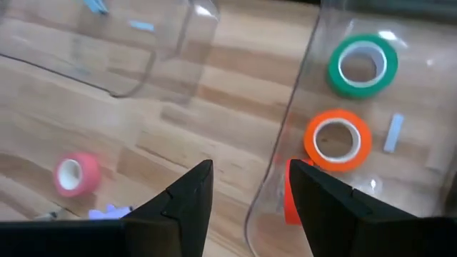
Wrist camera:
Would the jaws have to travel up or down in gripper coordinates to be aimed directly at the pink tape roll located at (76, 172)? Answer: Down.
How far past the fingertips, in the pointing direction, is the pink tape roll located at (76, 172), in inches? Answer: 8.2 inches.
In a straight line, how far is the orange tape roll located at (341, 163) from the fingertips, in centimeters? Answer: 15.1 centimeters.
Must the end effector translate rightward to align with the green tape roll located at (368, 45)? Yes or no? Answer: Yes.
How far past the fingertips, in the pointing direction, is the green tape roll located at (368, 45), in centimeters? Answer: 14.3 centimeters.
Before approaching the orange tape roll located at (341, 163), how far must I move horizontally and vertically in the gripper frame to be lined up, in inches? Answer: 3.8 inches right / 2.2 inches down.
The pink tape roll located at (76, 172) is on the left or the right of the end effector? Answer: Left.
